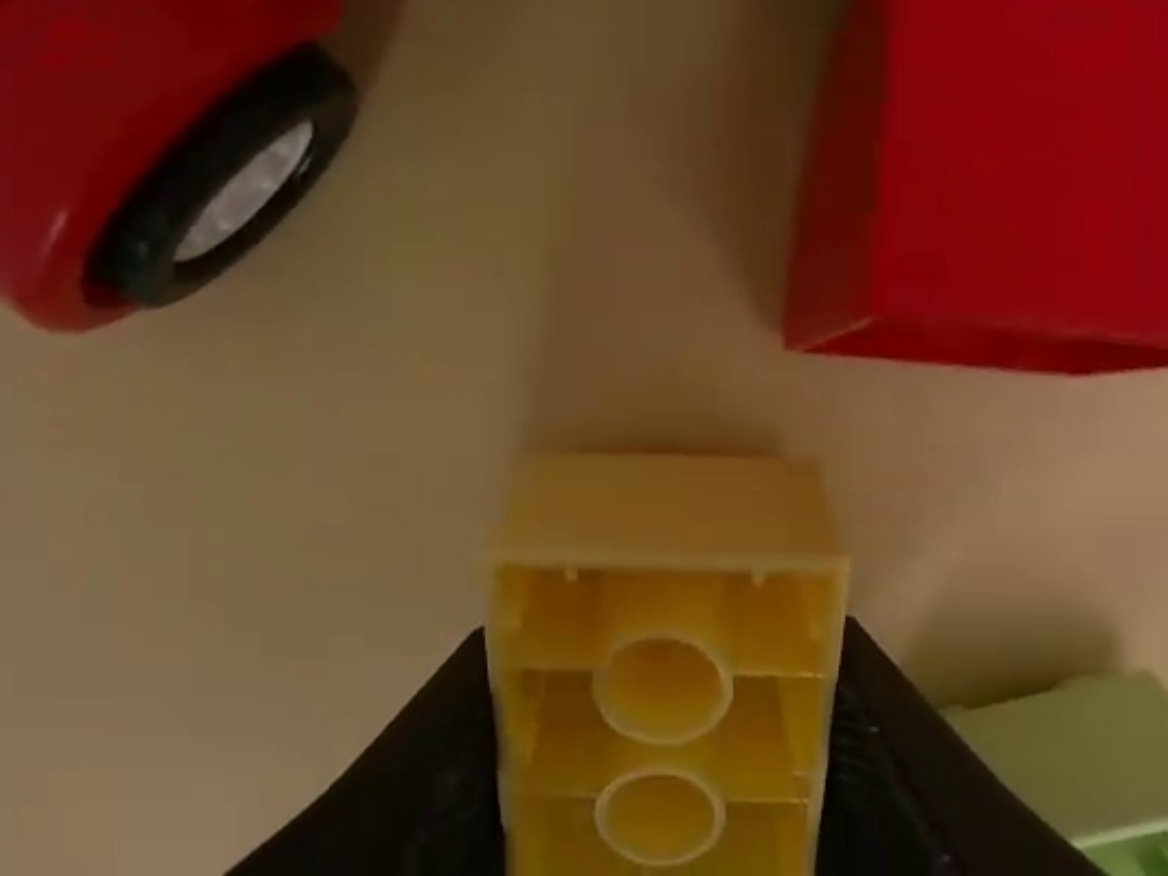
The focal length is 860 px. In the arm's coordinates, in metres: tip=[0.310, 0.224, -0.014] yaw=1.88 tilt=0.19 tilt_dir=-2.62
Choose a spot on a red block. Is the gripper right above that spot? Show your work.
Red block: pixel (1085, 141)
Going straight down, the gripper lands at: (668, 668)
Gap right in the image ≈ 0.031 m
Gap up in the image ≈ 0.057 m
Image right, in the arm's axes = (cos(yaw), sin(yaw)) = (cos(1.88), sin(1.88)) = (-0.304, 0.953)
Image up, in the arm's axes = (-sin(yaw), cos(yaw)) = (-0.953, -0.304)
Move = gap right × image right + gap up × image up = 0.031 × (-0.304, 0.953) + 0.057 × (-0.953, -0.304) = (-0.064, 0.012) m
Goal = tip + move = (0.310, 0.224) + (-0.064, 0.012) = (0.246, 0.236) m
Length of the move = √((-0.064)² + 0.012²) = 0.065 m
Lined up (within 0.02 m)? 0.065 ≥ 0.02, so no
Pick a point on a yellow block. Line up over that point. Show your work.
Yellow block: pixel (668, 514)
Going straight down, the gripper lands at: (668, 668)
Gap right in the image ≈ 0.001 m
Gap up in the image ≈ 0.023 m
Image right, in the arm's axes = (cos(yaw), sin(yaw)) = (cos(1.88), sin(1.88)) = (-0.304, 0.953)
Image up, in the arm's axes = (-sin(yaw), cos(yaw)) = (-0.953, -0.304)
Move = gap right × image right + gap up × image up = 0.001 × (-0.304, 0.953) + 0.023 × (-0.953, -0.304) = (-0.022, -0.006) m
Goal = tip + move = (0.310, 0.224) + (-0.022, -0.006) = (0.288, 0.218) m
Length of the move = √((-0.022)² + (-0.006)²) = 0.023 m
Lined up before moving (within 0.02 m)? 0.023 ≥ 0.02, so no
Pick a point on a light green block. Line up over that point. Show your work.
Light green block: pixel (1107, 769)
Going straight down, the gripper lands at: (668, 668)
Gap right in the image ≈ 0.047 m
Gap up in the image ≈ -0.008 m
Image right, in the arm's axes = (cos(yaw), sin(yaw)) = (cos(1.88), sin(1.88)) = (-0.304, 0.953)
Image up, in the arm's axes = (-sin(yaw), cos(yaw)) = (-0.953, -0.304)
Move = gap right × image right + gap up × image up = 0.047 × (-0.304, 0.953) + (-0.008) × (-0.953, -0.304) = (-0.007, 0.047) m
Goal = tip + move = (0.310, 0.224) + (-0.007, 0.047) = (0.303, 0.271) m
Length of the move = √((-0.007)² + 0.047²) = 0.048 m
Lined up before moving (within 0.02 m)? 0.048 ≥ 0.02, so no
